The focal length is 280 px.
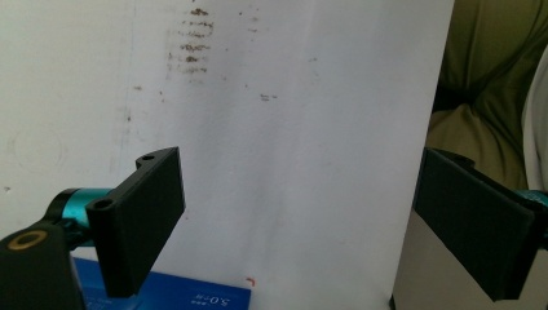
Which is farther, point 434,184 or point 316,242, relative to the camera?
point 316,242

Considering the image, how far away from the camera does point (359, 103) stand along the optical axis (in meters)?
0.272

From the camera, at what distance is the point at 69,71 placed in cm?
27.7

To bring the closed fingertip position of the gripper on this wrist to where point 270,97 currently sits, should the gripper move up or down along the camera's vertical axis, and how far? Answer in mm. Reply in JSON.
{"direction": "up", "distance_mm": 64}

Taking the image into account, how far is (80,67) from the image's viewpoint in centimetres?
27.6

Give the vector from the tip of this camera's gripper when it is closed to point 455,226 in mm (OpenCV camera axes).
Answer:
(46, 14, -28)

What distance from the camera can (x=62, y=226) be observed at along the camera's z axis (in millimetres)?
68

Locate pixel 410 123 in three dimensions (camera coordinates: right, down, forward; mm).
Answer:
(132, -31, 272)

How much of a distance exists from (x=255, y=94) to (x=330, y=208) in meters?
0.134

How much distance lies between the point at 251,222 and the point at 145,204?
0.211 metres

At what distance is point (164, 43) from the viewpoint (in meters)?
0.272

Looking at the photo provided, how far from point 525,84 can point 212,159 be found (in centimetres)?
40.6

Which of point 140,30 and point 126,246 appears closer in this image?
point 126,246

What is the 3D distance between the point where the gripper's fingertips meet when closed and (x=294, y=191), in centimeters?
16.9

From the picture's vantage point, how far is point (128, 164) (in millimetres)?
282

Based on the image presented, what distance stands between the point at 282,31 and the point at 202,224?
0.675 feet

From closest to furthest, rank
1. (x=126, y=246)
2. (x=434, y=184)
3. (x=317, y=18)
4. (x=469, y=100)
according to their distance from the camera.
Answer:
(x=126, y=246) → (x=434, y=184) → (x=317, y=18) → (x=469, y=100)

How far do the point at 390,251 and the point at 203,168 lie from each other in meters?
0.206

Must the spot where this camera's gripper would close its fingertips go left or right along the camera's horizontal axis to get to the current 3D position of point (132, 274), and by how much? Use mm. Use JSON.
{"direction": "left", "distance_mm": 46}

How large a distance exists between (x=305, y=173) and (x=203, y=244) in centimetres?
12.6

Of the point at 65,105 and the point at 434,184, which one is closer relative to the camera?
the point at 434,184

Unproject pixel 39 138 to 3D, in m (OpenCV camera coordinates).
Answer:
(-0.239, -0.017, 0.283)

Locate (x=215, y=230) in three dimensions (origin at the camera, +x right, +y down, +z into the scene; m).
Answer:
(-0.060, 0.076, 0.284)

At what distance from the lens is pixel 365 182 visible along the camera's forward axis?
0.909ft

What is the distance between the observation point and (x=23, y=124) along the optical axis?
28.2cm

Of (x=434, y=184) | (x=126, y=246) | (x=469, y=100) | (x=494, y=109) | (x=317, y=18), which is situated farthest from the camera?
(x=469, y=100)

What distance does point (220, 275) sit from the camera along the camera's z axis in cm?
28.7
